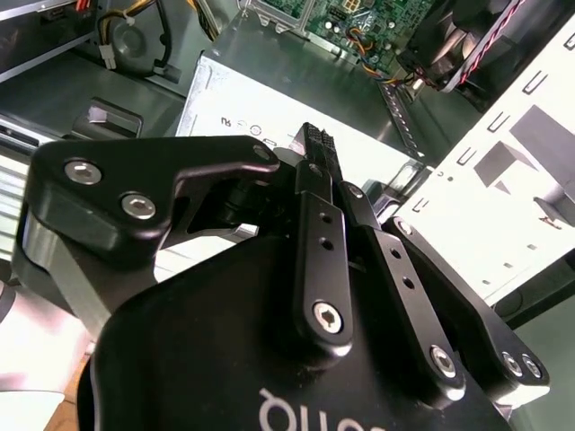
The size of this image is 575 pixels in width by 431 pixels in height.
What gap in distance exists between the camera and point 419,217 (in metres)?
0.218

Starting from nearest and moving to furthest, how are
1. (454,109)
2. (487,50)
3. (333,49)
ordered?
(487,50)
(454,109)
(333,49)

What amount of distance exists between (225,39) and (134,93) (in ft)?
0.455

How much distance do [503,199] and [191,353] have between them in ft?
1.482

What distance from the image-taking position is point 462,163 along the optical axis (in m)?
0.192

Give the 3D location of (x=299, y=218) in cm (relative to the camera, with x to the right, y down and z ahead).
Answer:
(0.4, 0.1, 9.5)

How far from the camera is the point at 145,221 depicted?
0.073m

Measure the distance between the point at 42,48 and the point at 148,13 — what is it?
0.318 ft

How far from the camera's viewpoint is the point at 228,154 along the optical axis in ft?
0.356

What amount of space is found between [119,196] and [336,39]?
280mm

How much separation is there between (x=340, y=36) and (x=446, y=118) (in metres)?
0.124

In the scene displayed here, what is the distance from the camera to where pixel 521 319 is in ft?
5.977

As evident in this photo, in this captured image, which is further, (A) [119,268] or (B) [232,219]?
(B) [232,219]

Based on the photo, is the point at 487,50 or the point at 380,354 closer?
the point at 380,354

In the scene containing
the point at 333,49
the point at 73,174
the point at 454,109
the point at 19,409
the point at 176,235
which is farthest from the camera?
the point at 19,409

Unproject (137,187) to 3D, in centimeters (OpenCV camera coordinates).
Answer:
(-3.3, -0.6, 7.9)

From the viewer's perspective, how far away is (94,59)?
12.49 inches

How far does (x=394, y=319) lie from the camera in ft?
0.270

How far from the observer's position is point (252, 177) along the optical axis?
0.371 ft

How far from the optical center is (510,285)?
50.7 cm

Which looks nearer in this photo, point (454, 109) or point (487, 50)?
point (487, 50)

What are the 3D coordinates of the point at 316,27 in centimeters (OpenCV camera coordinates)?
(2.6, -15.7, 29.6)

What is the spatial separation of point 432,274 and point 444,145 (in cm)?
13.7
